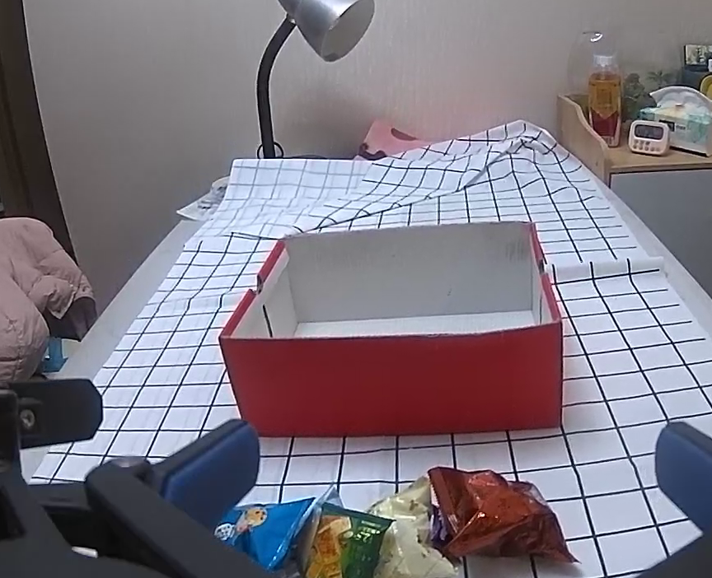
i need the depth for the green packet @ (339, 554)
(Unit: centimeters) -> 37.0
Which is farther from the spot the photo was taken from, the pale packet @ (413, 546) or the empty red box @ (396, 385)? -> empty red box
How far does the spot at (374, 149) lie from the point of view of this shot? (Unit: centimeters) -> 129.0
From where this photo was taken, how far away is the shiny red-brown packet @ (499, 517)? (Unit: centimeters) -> 35.3
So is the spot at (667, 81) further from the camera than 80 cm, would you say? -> Yes.
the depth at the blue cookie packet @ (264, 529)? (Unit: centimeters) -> 38.5
